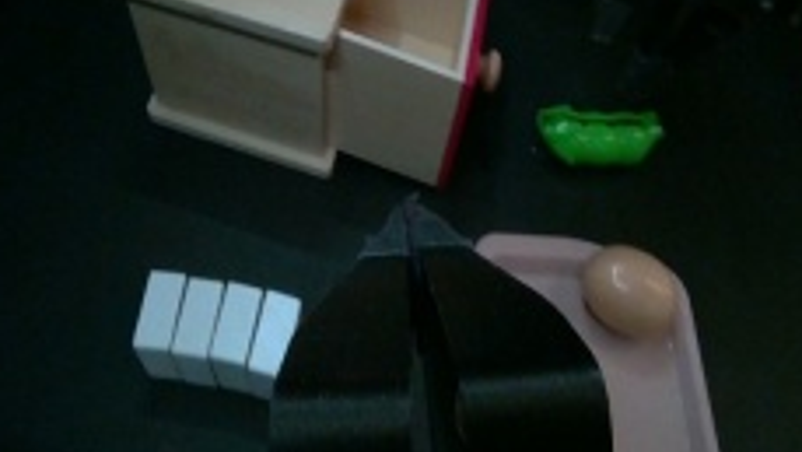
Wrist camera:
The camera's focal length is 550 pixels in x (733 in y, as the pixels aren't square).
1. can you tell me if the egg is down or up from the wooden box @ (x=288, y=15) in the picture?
Down
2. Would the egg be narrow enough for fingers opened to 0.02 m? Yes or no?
No
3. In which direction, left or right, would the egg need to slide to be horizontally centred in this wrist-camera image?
Left
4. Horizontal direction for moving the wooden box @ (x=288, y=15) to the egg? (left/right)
Right
